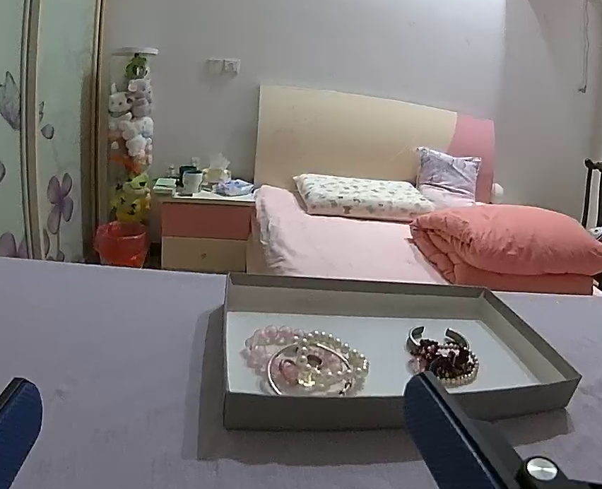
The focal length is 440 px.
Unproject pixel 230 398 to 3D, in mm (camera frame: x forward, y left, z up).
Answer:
(272, 44, -102)

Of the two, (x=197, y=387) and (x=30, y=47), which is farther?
(x=30, y=47)

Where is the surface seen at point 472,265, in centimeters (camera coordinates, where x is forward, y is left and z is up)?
(135.4, -56.6, -6.4)

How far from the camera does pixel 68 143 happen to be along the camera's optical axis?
68.35 inches

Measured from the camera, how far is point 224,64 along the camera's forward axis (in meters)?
2.15

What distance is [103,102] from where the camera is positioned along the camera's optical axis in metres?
2.01

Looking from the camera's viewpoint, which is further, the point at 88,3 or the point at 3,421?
the point at 88,3

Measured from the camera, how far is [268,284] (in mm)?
468

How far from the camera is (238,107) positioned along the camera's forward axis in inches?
87.87

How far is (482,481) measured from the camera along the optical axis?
71mm

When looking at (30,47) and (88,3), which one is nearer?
(30,47)

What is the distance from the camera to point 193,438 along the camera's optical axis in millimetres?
269

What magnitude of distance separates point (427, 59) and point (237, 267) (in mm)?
1615

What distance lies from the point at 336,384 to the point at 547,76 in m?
3.00

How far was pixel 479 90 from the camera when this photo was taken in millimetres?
2431

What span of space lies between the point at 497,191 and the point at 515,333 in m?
2.35

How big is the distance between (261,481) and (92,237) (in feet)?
7.23

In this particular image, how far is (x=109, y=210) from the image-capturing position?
2.15 m

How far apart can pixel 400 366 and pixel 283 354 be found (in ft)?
0.37

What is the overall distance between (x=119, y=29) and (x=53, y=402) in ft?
7.41

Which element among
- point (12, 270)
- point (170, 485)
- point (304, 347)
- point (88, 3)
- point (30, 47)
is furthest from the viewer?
point (88, 3)

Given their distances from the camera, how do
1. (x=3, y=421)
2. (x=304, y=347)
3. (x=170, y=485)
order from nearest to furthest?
(x=3, y=421), (x=170, y=485), (x=304, y=347)

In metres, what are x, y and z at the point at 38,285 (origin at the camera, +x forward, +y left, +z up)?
(0.431, 0.297, -0.047)
